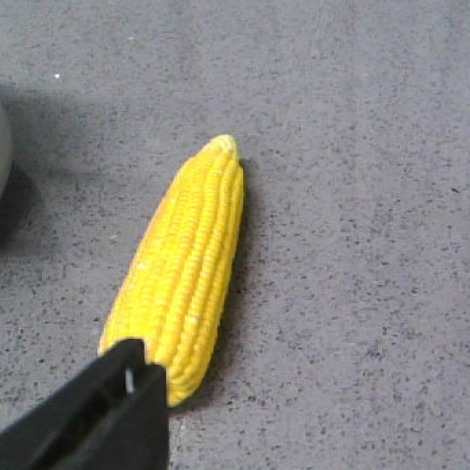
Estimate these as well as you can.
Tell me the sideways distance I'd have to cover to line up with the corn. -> Roughly 7.8 centimetres to the left.
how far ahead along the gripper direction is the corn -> 17.3 centimetres or so.
